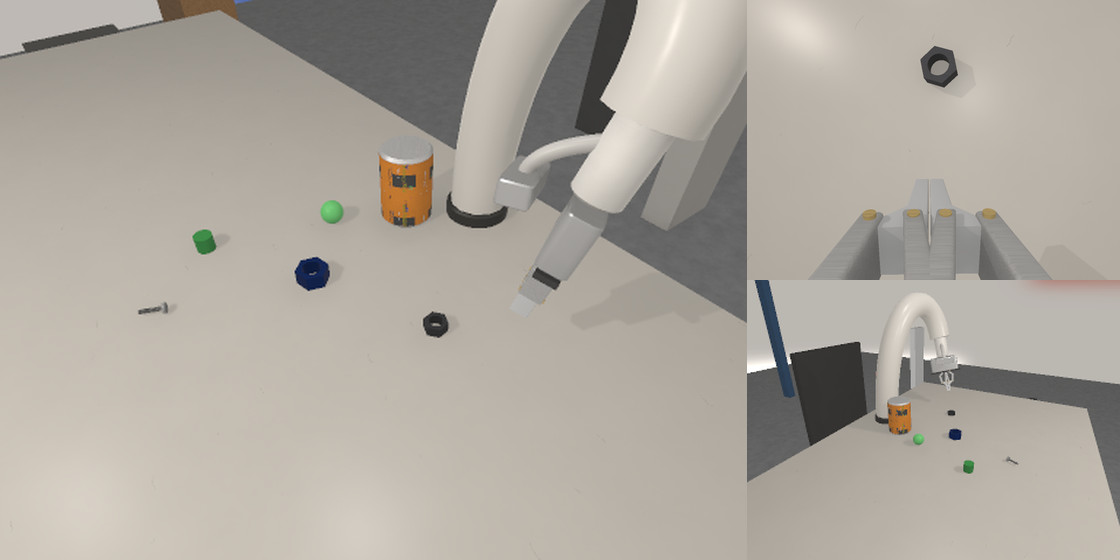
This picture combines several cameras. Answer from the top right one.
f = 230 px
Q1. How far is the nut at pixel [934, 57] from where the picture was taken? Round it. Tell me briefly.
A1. Measured from the camera, the nut at pixel [934, 57] is 18 cm away.

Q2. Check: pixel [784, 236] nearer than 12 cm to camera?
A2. No.

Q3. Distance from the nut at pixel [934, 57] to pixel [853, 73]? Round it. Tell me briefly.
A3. Measured in 3D, the distance from pixel [853, 73] to the nut at pixel [934, 57] is 7 cm.

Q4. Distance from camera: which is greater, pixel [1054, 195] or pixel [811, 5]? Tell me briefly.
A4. Of pixel [1054, 195] and pixel [811, 5], the one farther from the camera is pixel [811, 5].

